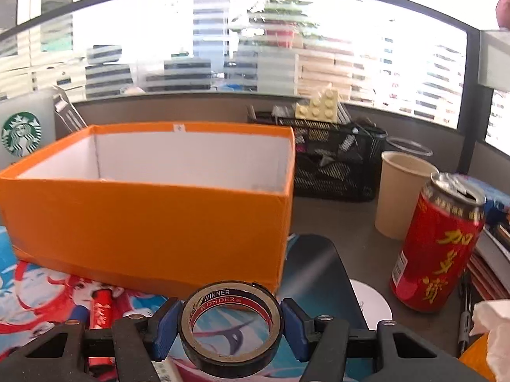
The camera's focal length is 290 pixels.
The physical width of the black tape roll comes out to 43 mm.
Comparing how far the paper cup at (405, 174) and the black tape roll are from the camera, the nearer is the black tape roll.
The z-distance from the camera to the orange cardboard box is 189 mm.
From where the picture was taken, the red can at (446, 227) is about 175 mm away.
